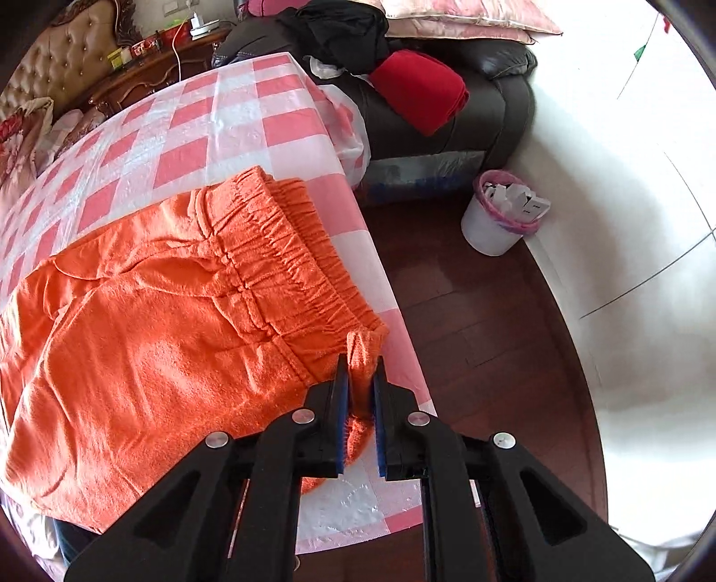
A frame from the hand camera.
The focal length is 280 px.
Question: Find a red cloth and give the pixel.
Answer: (420, 93)

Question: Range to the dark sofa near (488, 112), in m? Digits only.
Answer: 0.549

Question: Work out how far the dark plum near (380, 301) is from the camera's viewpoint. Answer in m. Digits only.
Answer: Not in frame.

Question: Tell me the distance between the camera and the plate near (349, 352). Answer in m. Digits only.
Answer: Not in frame.

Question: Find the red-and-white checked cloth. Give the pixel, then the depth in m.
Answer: (214, 120), 0.219 m

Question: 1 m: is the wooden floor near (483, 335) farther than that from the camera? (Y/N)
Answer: N.

